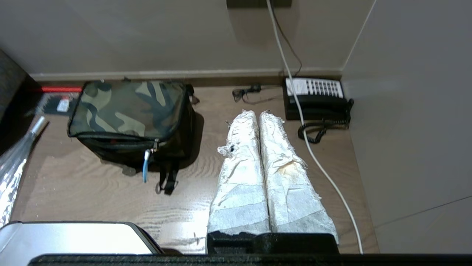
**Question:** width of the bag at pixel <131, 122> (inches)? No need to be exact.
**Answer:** About 14in, judging by the image.

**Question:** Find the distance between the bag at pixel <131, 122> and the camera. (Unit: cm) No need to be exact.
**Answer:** Estimated at 65cm.

